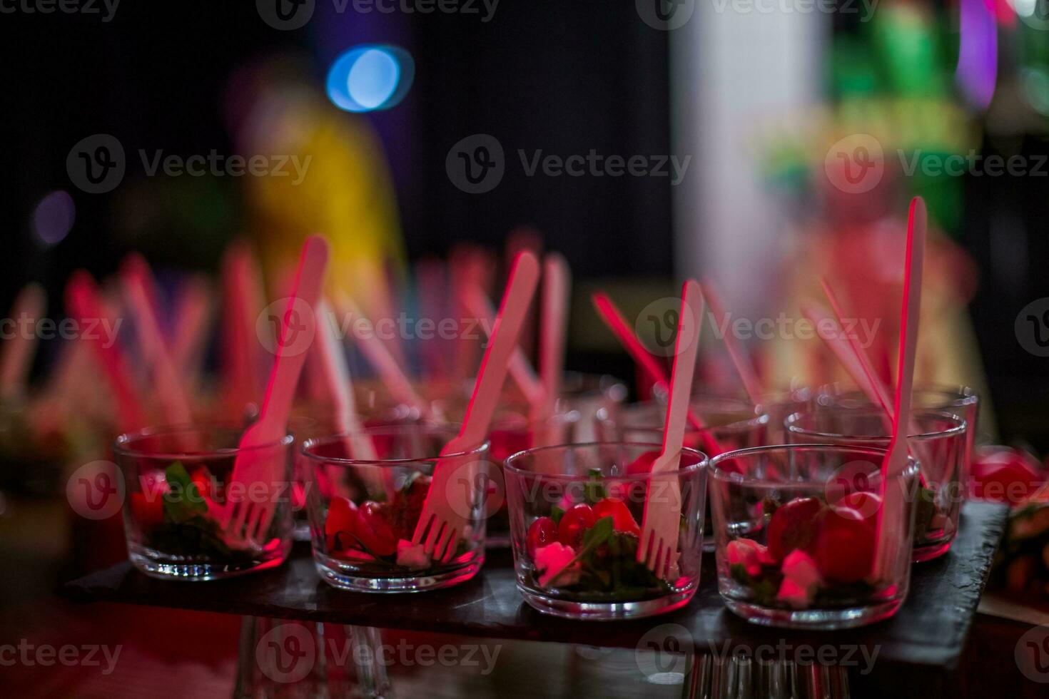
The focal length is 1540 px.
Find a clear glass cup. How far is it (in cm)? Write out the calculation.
Position in the image: (811, 535)
Edge pixels: (710, 503), (910, 564)
Apparent size = √((910 − 710)² + (564 − 503)²) = 209 px
True size ≈ 8.1 cm
Depth = focal length × true size / apparent size = 1540 × 8.1 / 209 = 59.7 cm
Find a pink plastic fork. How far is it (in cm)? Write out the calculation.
Position in the image: (902, 401)
Edge pixels: (886, 578), (918, 197)
Apparent size = √((918 − 886)² + (578 − 197)²) = 382 px
True size ≈ 15.2 cm
Depth = focal length × true size / apparent size = 1540 × 15.2 / 382 = 61.3 cm
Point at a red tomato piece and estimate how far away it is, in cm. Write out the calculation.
Position in the image: (845, 546)
Edge pixels: (841, 507), (847, 583)
Apparent size = √((847 − 841)² + (583 − 507)²) = 76 px
True size ≈ 2.9 cm
Depth = focal length × true size / apparent size = 1540 × 2.9 / 76 = 58.8 cm
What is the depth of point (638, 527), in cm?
62.4
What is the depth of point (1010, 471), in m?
0.835
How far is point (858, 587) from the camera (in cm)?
59.2
